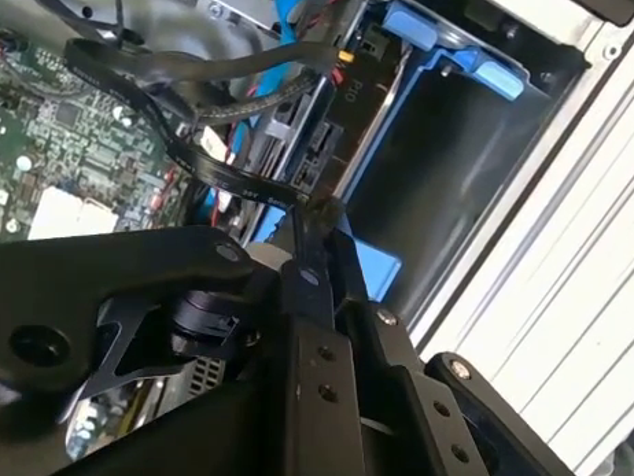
1. Give the depth of the spot at pixel (298, 161) relative to the camera. Use centimeters. Digits only.
19
2. Find out if the spot at pixel (17, 205) is farther than 40 centimeters from the camera
Yes or no?
No
3. Along the viewing direction, how far away is the spot at pixel (479, 44) in centimeters? Digits only.
17
